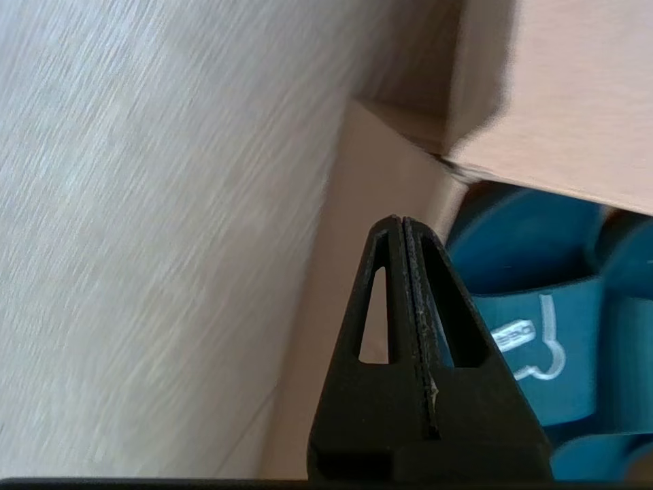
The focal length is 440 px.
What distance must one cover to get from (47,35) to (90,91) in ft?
0.088

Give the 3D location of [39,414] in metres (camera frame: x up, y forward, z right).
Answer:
(-0.108, 0.293, -0.182)

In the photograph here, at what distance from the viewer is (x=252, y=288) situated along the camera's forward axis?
0.294m

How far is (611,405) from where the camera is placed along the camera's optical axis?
0.789 ft

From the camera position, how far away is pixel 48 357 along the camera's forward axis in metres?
0.278

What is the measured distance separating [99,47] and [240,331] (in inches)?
7.21

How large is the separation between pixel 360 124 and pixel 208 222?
4.25 inches

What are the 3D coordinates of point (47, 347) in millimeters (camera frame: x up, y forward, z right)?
(-61, 276, -166)

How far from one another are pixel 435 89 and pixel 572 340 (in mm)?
165

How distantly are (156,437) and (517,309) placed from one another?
10.60 inches

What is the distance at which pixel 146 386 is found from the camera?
306 millimetres

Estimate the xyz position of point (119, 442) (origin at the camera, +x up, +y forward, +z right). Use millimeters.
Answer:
(-140, 321, -146)

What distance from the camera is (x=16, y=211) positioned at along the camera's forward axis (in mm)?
240

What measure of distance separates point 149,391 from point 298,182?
0.177m

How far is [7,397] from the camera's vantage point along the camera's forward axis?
0.282 m

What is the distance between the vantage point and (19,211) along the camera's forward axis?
240mm

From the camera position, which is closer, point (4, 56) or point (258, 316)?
point (4, 56)

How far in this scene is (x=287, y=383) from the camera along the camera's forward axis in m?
0.311

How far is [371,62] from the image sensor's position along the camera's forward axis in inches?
9.74
